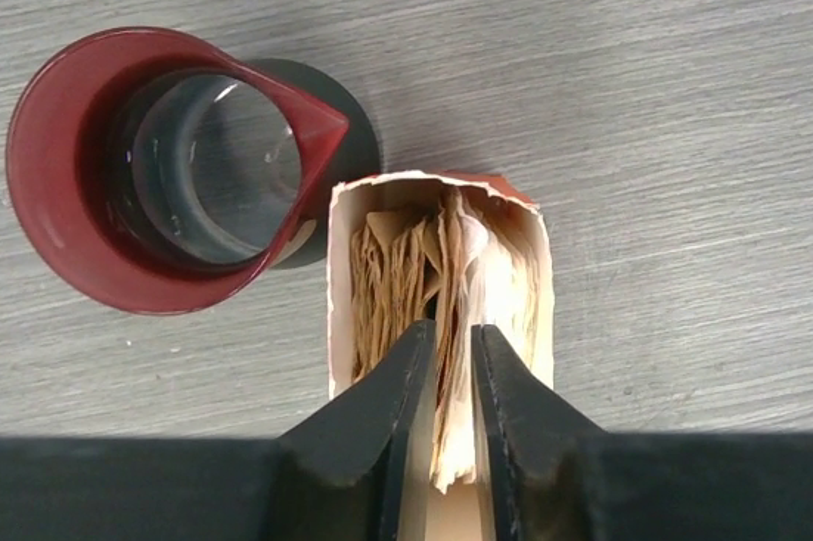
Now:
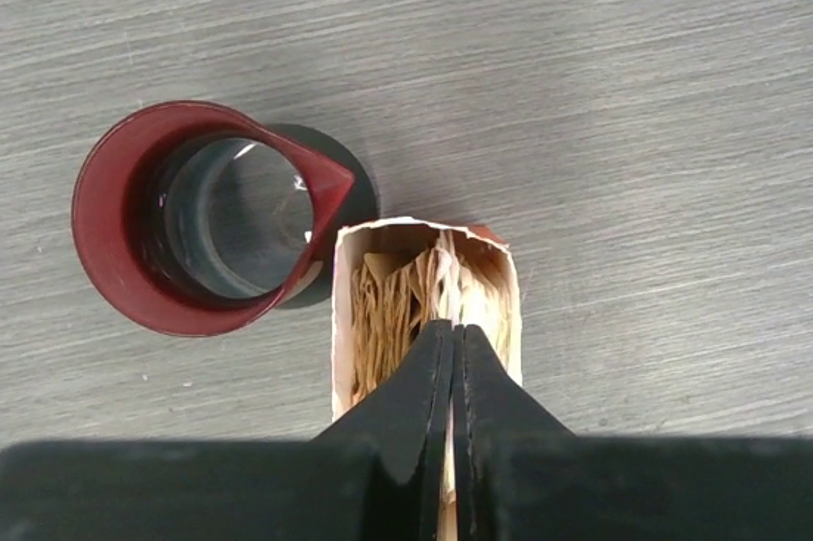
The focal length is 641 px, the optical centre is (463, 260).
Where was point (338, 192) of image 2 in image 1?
[330, 139]
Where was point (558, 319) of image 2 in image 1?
[581, 279]
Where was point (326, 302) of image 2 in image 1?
[323, 266]
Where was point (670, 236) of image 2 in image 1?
[709, 187]
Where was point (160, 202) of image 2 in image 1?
[125, 150]
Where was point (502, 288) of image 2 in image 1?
[528, 254]
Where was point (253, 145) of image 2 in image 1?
[234, 83]
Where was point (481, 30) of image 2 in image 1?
out of view
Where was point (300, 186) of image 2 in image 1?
[289, 131]
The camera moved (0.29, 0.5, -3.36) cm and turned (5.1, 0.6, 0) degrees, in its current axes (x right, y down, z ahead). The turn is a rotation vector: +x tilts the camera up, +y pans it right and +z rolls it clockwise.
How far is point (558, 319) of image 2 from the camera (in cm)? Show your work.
Match in image 1: (581, 279)
Lens distortion: small
Corrected for the turn = (581, 279) rotated by (-5.1, -0.6, 0) degrees = (575, 336)
Disparity in x = 575 − 558 = 17 px
Pixels from centre = 575 − 463 = 112 px
Depth = (focal length × move right − pixels from centre × move ahead) / disparity = (641 × 0.29 − 112 × (-3.36)) / 17 = (185.89 − (-376.32)) / 17 = 562.21 / 17 = 33.1 cm
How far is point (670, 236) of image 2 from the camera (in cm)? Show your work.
Match in image 1: (709, 187)
Lens distortion: small
Corrected for the turn = (709, 187) rotated by (-5.1, -0.6, 0) degrees = (700, 245)
Disparity in x = 700 − 670 = 30 px
Pixels from centre = 700 − 463 = 237 px
Depth = (focal length × move right − pixels from centre × move ahead) / disparity = (641 × 0.29 − 237 × (-3.36)) / 30 = (185.89 − (-796.32)) / 30 = 982.21 / 30 = 32.7 cm
